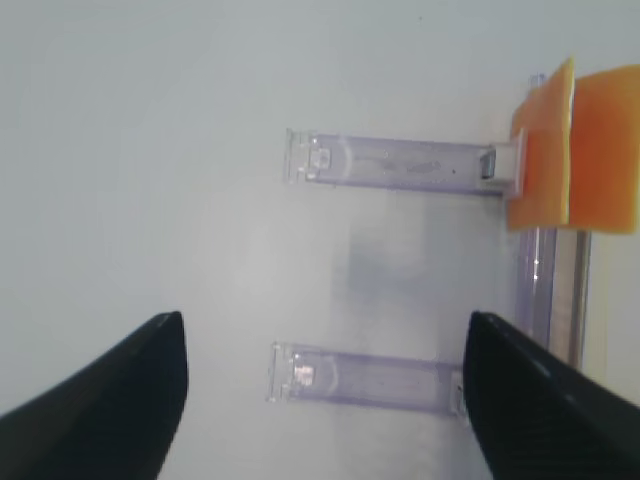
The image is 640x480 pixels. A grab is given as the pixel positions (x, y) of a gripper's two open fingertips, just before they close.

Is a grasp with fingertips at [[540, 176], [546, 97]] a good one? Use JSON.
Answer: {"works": false, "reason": "too_narrow"}

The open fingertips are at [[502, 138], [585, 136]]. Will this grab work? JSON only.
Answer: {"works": true}

